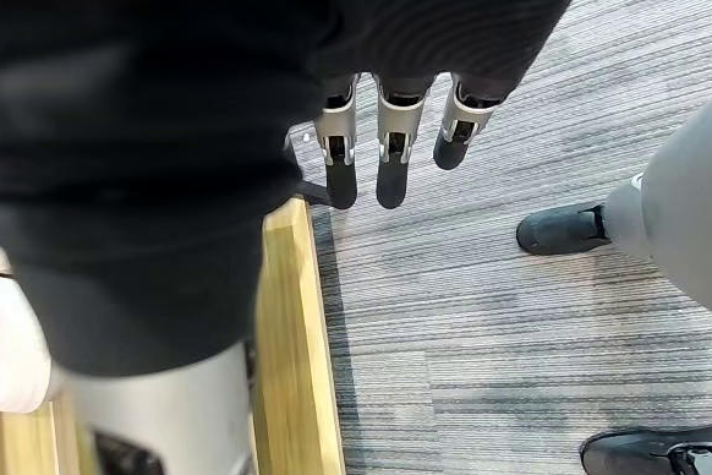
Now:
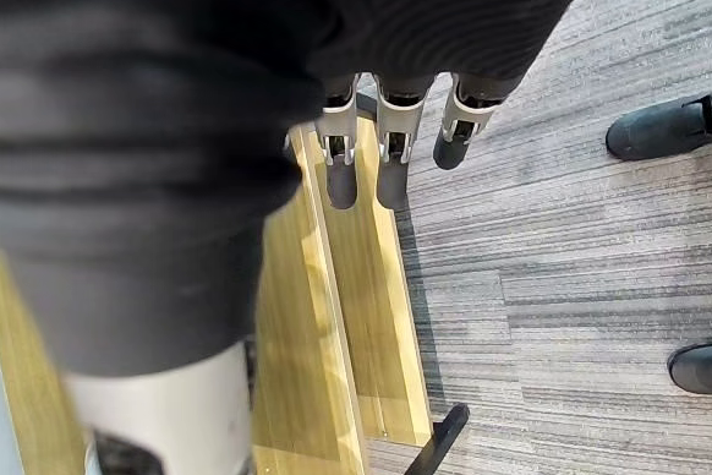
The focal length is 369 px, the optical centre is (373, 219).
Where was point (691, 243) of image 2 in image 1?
[593, 334]
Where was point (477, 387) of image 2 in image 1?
out of view
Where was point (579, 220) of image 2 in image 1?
[496, 307]
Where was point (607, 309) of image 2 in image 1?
[523, 395]
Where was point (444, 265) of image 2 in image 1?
[372, 343]
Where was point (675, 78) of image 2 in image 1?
[572, 186]
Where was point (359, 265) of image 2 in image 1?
[283, 345]
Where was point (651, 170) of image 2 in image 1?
[555, 265]
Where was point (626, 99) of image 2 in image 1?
[532, 200]
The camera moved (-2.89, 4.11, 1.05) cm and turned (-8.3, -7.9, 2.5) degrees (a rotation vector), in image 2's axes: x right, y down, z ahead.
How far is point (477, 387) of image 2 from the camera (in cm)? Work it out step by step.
In image 1: out of view, so can't triangulate
Depth by eye: about 63.5 cm
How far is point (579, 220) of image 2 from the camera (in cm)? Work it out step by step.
In image 1: (496, 307)
Lens distortion: small
Corrected for the turn = (496, 307) rotated by (8.3, 7.9, -2.5) degrees = (555, 249)
Shift in y = 249 - 220 = 29 px
Pixels from centre = 249 - 219 = 30 px
Depth = (focal length * move down - pixels from centre * move ahead) / shift = (369 * 4.11 - 30 * 1.05) / 29 = (1516.59 - 31.5) / 29 = 1485.09 / 29 = 51.2 cm
